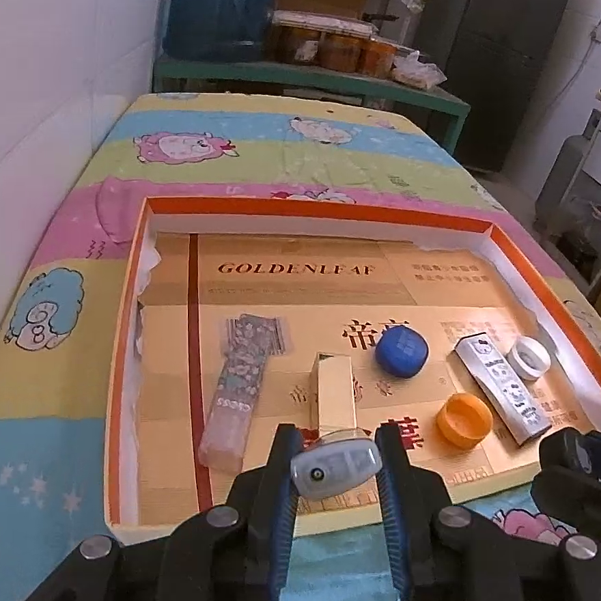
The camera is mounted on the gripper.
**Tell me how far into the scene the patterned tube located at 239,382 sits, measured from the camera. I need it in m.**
The camera is 0.188 metres from the patterned tube located at 239,382.

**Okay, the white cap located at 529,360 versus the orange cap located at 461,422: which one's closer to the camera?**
Should be the orange cap.

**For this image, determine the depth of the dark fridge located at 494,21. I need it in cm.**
About 151.8 centimetres.

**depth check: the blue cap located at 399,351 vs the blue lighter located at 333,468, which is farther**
the blue cap

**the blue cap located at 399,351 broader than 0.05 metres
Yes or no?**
No.

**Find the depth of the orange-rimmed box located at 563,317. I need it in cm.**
It's roughly 28.8 centimetres from the lens.

